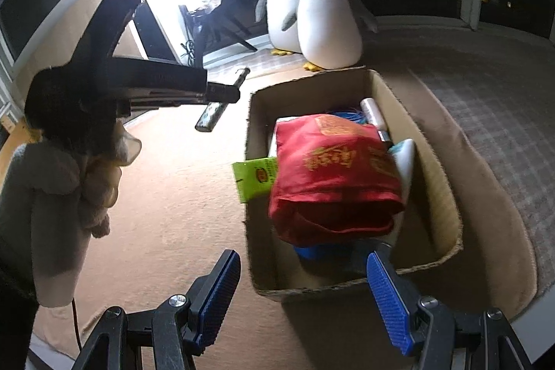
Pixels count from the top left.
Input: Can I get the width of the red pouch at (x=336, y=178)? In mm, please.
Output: around 97 mm
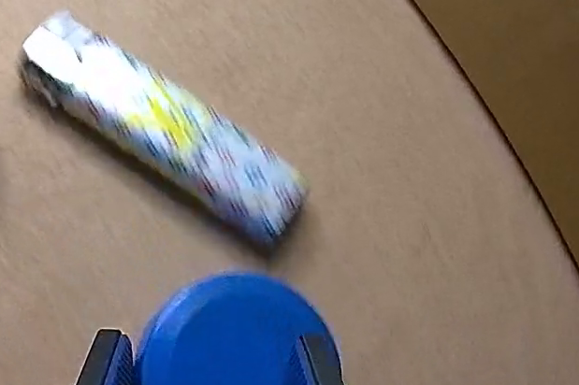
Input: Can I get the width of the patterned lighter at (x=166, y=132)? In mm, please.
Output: around 24 mm
